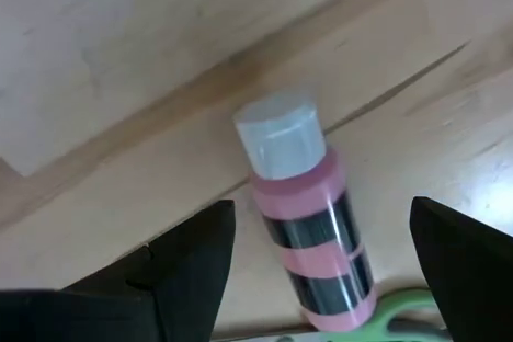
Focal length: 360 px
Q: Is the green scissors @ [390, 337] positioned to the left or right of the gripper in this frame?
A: right
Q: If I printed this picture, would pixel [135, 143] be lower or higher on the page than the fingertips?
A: higher
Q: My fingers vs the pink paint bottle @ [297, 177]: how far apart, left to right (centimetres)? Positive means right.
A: -1.1
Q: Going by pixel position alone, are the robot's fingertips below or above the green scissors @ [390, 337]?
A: above
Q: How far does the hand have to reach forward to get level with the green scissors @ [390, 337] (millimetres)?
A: 53
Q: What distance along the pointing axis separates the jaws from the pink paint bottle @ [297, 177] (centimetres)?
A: 1.3
